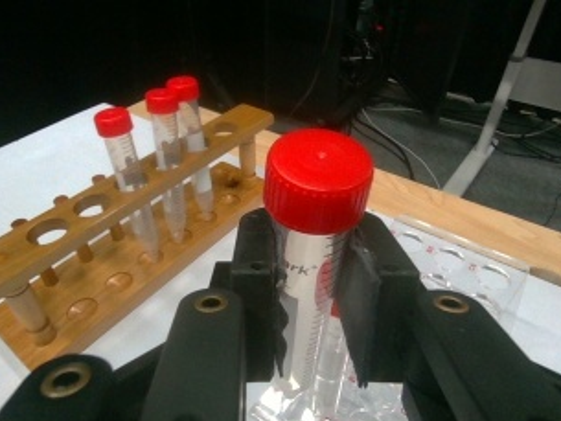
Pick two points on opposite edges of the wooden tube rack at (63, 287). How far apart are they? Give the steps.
True span ≈ 8.9 cm
Opposite edges: (102, 177), (169, 278)
Span in the image = sqrt((169 - 102)^2 + (278 - 177)^2) = 121 px
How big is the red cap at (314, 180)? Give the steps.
True span ≈ 1.7 cm
Opposite edges: (265, 175), (371, 187)
Span in the image = sqrt((371 - 265)^2 + (187 - 175)^2) = 107 px
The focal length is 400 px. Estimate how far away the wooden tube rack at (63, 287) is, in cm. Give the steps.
Depth = focal length * true span / span in the image = 400 * 8.9 / 121 = 29.4 cm
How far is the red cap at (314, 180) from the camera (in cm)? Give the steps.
Depth = focal length * true span / span in the image = 400 * 1.7 / 107 = 6.4 cm
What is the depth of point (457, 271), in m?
0.223
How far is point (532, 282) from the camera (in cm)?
30.5
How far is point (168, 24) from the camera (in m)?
1.434
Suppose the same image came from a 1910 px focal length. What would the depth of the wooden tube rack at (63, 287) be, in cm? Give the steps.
Depth = focal length * true span / span in the image = 1910 * 8.9 / 121 = 140.5 cm
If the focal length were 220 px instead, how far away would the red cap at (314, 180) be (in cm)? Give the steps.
Depth = focal length * true span / span in the image = 220 * 1.7 / 107 = 3.5 cm
